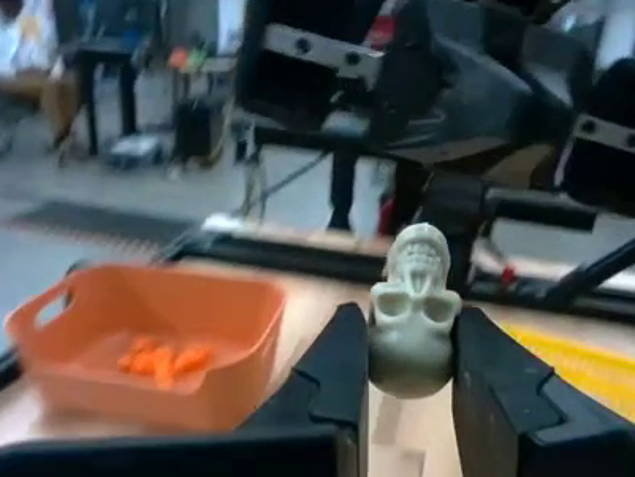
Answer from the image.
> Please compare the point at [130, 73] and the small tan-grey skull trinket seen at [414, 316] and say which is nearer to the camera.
The small tan-grey skull trinket seen at [414, 316].
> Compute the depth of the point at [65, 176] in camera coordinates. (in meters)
About 4.01m.
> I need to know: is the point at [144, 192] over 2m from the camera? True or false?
True.
